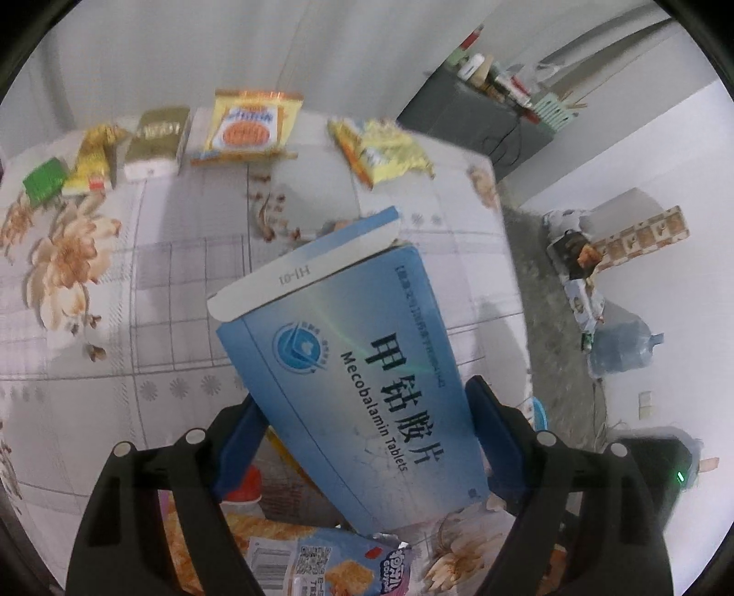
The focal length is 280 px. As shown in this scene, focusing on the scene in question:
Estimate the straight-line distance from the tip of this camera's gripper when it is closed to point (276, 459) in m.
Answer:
0.10

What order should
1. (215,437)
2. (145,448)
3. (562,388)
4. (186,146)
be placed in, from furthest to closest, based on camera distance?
(562,388)
(186,146)
(145,448)
(215,437)

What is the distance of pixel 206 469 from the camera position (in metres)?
0.06

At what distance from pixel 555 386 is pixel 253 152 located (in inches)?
52.20

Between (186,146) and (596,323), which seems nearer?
(186,146)

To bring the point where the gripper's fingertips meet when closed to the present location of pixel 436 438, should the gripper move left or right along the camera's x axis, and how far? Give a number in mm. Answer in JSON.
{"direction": "right", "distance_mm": 27}

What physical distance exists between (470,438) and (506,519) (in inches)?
9.99

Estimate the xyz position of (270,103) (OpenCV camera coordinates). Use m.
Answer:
(-0.097, -0.205, 0.215)

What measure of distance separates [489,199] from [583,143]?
1.01 metres

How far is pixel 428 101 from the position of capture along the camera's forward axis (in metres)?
0.71

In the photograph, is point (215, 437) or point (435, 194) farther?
point (435, 194)

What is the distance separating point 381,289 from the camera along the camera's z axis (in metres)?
0.08

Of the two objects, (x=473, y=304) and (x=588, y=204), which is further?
(x=588, y=204)

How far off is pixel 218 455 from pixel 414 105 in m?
1.04

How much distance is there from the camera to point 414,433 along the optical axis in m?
0.10

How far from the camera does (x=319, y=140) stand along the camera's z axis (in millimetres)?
252

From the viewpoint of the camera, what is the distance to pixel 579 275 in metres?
1.08

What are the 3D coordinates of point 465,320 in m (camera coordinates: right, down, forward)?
(0.095, 0.011, 0.261)

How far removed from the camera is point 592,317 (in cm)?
113.0

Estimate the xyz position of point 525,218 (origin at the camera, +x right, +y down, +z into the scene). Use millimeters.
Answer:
(784, -447, 1197)

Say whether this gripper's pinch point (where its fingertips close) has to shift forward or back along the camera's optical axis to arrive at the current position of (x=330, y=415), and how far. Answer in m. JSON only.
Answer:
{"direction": "back", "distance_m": 0.037}

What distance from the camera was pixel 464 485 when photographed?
10.5 cm

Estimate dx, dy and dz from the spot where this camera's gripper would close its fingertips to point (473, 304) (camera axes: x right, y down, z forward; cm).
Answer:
(10.7, -3.9, 14.0)

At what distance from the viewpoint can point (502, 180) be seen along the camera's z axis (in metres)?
1.19

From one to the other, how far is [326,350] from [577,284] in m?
1.49

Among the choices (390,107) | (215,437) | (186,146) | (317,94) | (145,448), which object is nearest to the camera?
(215,437)

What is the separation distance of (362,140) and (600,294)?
1653 mm
